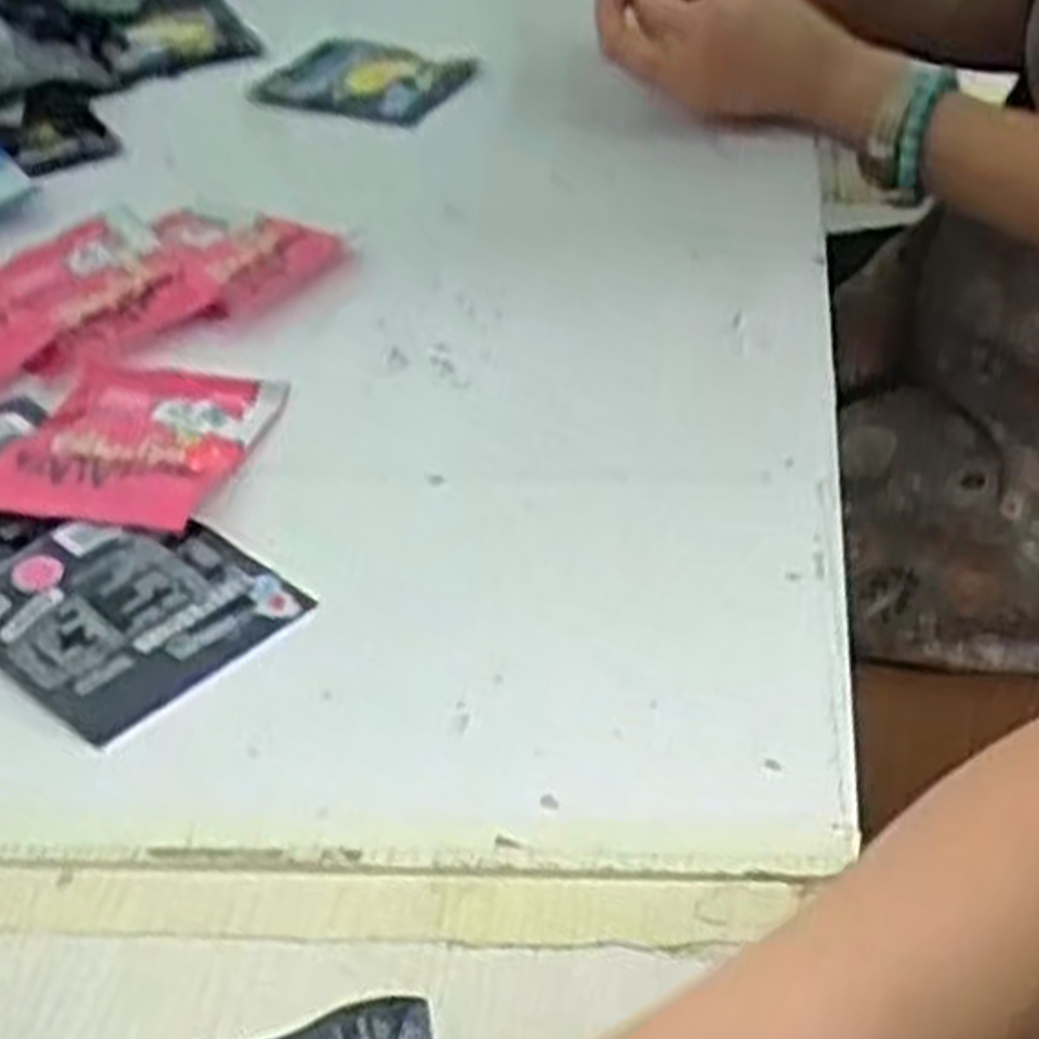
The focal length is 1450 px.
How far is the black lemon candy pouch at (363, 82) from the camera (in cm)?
84.8
